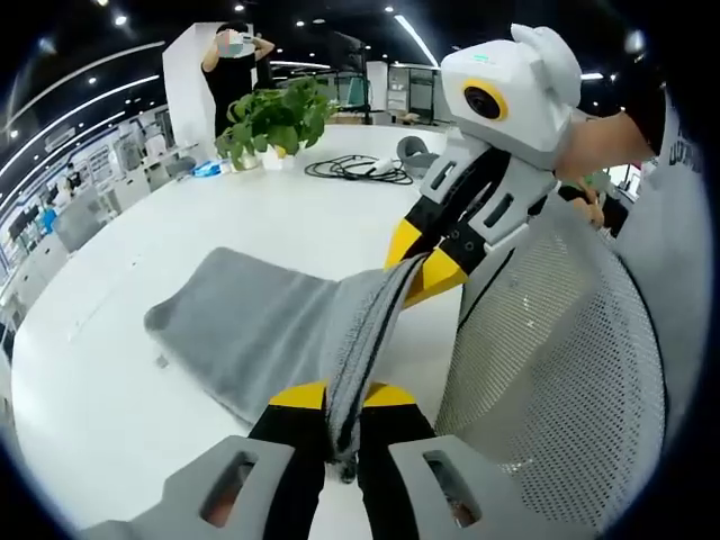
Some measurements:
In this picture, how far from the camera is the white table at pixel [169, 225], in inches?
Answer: Maybe 18.7 in.
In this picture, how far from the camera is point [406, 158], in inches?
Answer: Maybe 23.6 in.
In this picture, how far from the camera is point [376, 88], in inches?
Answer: Maybe 185.1 in.
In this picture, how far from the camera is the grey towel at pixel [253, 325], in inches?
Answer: Maybe 9.7 in.
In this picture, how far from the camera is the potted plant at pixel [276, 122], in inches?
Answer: Maybe 21.7 in.
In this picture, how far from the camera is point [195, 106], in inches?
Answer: Maybe 81.4 in.
